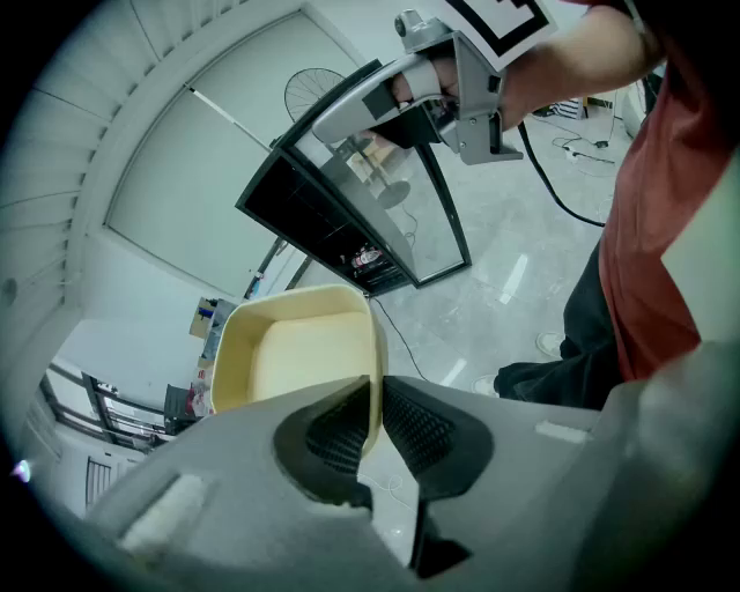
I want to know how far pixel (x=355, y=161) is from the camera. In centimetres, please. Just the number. 50.8
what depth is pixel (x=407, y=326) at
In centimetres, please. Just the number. 110.8
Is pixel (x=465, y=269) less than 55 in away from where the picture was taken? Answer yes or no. yes
